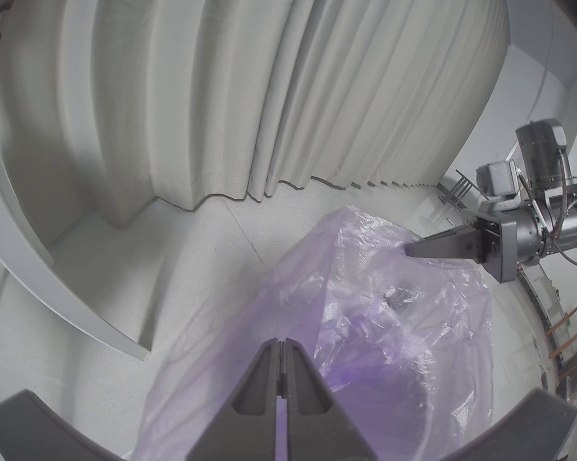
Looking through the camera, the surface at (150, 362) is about 9.2 inches away.
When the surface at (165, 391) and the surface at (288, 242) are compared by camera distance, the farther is the surface at (288, 242).
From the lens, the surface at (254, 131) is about 18.8 inches away.
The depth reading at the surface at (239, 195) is 23.8 inches.
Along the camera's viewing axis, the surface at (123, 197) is 14.7 inches out.
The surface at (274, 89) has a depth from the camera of 16.0 inches.
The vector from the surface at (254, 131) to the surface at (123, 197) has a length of 15.5 inches.
